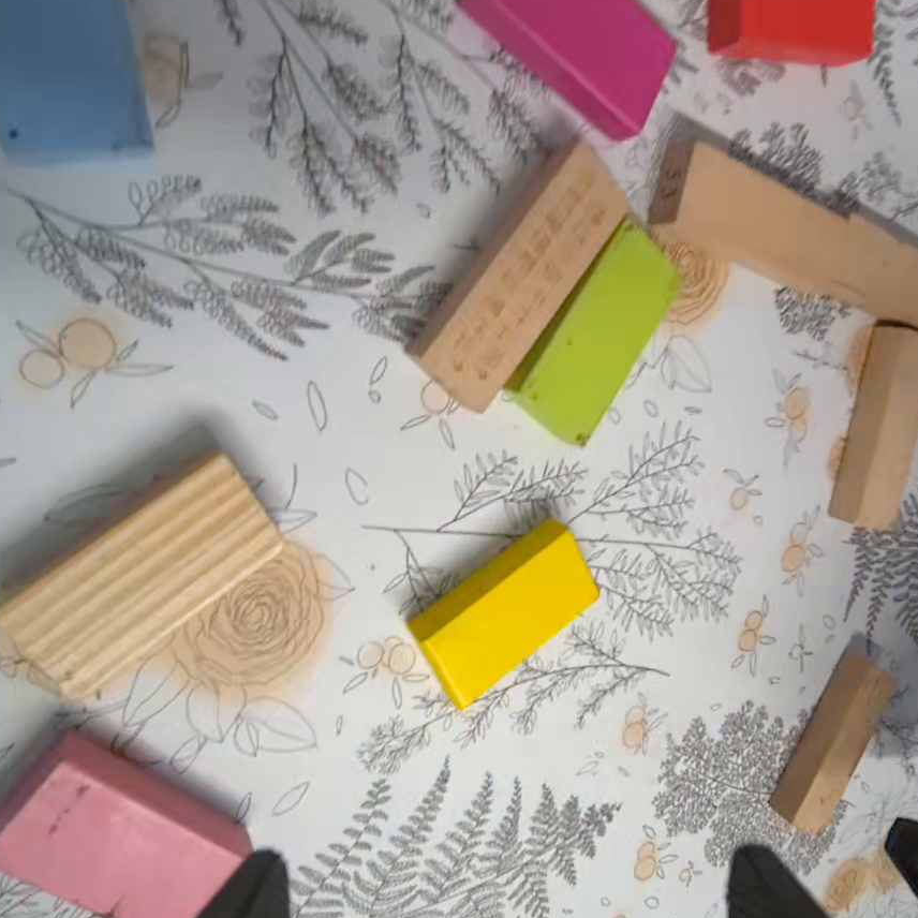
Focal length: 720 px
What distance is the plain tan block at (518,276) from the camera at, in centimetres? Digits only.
20.2

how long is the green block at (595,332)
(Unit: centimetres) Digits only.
6.3

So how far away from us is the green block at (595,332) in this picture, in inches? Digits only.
8.5

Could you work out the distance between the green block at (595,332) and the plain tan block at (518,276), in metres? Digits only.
0.030

